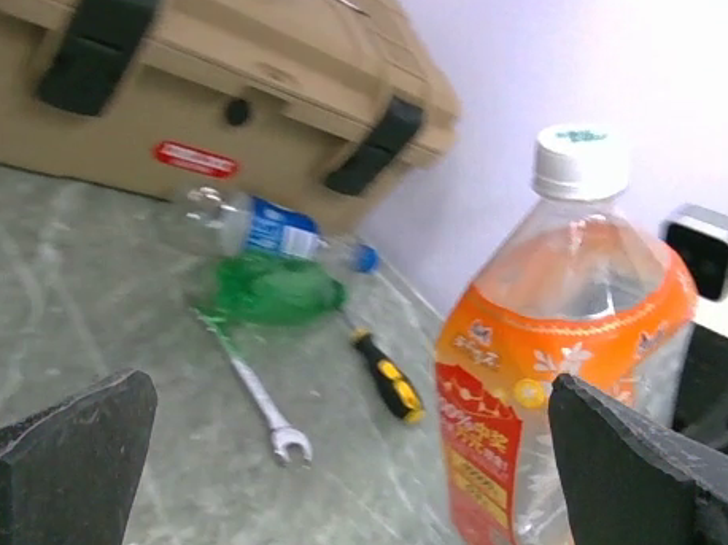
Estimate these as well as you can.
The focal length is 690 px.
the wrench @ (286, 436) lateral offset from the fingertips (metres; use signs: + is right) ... -0.068
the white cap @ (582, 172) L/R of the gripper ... right
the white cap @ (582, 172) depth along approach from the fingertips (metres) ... 0.094
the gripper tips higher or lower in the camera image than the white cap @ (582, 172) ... lower
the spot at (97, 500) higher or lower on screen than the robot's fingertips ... lower
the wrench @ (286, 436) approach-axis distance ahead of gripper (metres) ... 0.184
